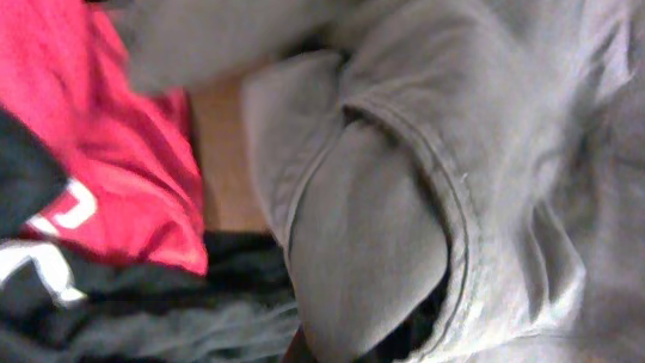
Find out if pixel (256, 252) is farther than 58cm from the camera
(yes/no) No.
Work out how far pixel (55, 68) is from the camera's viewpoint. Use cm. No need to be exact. 25cm.
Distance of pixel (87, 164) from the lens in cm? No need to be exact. 26cm.
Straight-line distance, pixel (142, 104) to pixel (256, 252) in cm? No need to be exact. 12cm.
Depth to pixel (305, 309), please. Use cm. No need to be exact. 8cm.
